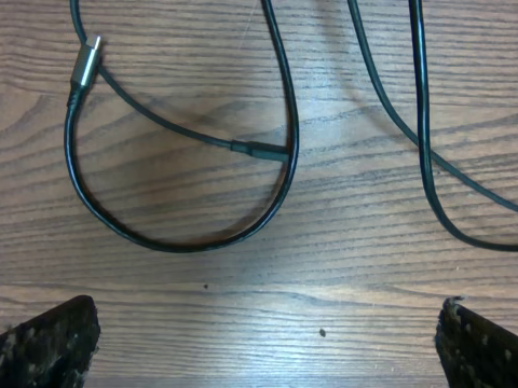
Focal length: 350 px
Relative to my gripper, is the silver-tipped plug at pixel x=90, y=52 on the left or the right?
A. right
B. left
B
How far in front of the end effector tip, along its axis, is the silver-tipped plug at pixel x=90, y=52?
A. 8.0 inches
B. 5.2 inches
B
